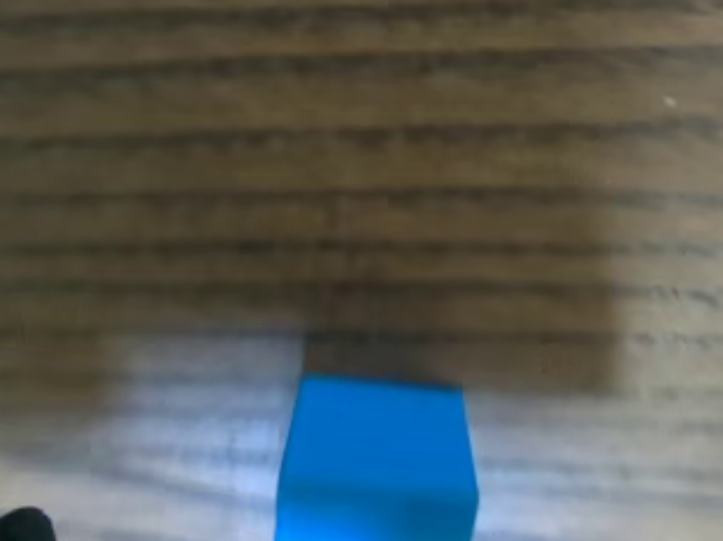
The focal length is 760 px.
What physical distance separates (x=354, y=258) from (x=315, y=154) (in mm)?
16

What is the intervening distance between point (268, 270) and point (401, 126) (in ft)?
0.095

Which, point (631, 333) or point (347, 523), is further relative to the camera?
point (631, 333)

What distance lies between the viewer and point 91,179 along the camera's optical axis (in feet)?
0.367

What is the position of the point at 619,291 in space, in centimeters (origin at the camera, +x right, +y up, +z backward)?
(4.0, -0.3, -11.6)

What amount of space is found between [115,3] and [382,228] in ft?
0.154

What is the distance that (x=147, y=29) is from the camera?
10.6 centimetres

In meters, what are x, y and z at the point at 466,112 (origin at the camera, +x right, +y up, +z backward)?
(0.015, 0.022, -0.108)

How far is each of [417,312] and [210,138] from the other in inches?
1.56

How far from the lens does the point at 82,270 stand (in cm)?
11.6

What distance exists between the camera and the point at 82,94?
0.108 m

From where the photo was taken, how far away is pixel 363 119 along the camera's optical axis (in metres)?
0.108

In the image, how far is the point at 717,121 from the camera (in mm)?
107

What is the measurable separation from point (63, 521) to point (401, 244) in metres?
0.077

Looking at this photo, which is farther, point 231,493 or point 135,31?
point 231,493

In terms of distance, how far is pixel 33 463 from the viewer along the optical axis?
128 millimetres

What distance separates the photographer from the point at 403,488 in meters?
0.097

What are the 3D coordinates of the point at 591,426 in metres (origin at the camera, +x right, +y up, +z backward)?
(0.038, -0.026, -0.123)

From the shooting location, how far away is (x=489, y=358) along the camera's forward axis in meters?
0.120
